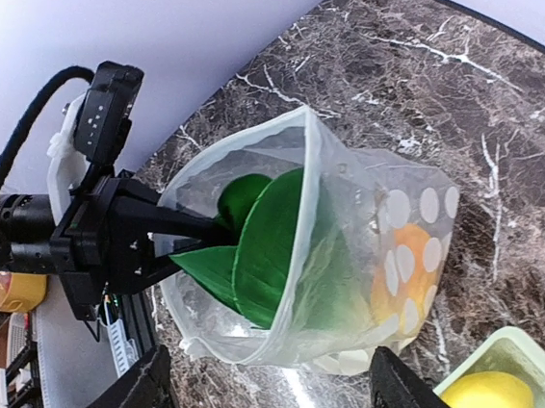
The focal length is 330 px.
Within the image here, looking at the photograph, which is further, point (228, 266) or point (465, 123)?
point (465, 123)

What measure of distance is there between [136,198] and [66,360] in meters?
0.648

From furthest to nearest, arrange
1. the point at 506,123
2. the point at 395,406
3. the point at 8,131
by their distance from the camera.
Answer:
the point at 8,131 → the point at 506,123 → the point at 395,406

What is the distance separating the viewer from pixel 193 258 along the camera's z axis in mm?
180

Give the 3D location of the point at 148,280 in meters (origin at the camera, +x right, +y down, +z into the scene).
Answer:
(-0.081, 0.050, 0.202)

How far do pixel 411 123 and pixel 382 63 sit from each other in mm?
125

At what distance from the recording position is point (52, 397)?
22.59 inches

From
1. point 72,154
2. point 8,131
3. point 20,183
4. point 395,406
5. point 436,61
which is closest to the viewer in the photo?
point 395,406

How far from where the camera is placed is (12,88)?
48.2cm

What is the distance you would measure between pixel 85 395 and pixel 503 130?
32.34 inches

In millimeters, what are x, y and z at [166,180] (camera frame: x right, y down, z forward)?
(-208, -46, 624)

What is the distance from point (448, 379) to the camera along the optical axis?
0.640ft

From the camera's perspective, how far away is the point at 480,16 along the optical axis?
0.381 metres

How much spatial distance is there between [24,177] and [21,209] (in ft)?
1.970

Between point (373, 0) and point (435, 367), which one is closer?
point (435, 367)

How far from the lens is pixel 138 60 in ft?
1.870

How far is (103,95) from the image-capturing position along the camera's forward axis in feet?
0.469

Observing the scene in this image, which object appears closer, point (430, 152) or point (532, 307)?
point (532, 307)

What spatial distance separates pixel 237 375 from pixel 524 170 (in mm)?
416

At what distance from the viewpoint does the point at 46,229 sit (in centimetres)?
17.1

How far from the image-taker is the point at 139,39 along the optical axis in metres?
0.545

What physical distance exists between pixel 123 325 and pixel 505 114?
2.195 ft

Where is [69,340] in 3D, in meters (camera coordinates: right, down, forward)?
(-0.458, 0.311, 0.608)
